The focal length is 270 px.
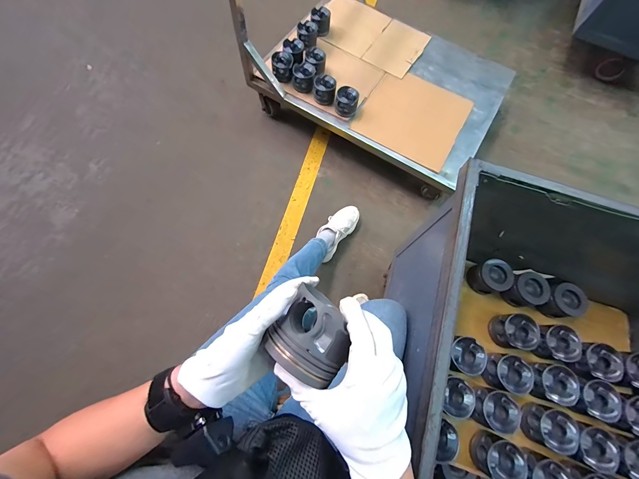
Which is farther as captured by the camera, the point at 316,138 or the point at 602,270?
the point at 316,138

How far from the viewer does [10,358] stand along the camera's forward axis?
93.0cm

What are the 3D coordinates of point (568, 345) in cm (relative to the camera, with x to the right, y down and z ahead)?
(63.8, 27.1, 70.1)

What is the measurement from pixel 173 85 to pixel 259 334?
173.7 cm

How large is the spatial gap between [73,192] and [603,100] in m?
2.582

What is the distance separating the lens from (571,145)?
1.335 m

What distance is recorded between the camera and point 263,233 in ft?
3.686

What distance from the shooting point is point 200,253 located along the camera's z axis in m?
1.234

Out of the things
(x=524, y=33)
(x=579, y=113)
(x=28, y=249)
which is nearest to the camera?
(x=28, y=249)

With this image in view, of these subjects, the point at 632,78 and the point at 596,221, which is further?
the point at 632,78

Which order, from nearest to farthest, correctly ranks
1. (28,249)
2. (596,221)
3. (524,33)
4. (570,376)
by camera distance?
(570,376) → (596,221) → (28,249) → (524,33)

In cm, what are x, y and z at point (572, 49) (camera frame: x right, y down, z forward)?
(128.7, -96.8, 138.8)

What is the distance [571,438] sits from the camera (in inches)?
24.68

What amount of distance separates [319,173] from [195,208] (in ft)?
1.892

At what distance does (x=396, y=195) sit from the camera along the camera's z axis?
48.40 inches

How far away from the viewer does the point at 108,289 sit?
110.3cm

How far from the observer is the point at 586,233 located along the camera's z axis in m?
0.824

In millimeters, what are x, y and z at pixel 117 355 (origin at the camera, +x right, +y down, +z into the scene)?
(-744, 426, 1009)

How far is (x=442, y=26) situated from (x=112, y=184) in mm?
1793

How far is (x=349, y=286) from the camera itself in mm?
1056

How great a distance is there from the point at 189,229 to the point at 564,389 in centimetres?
137.0

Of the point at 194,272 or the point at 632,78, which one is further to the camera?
the point at 632,78

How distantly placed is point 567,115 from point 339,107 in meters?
1.160
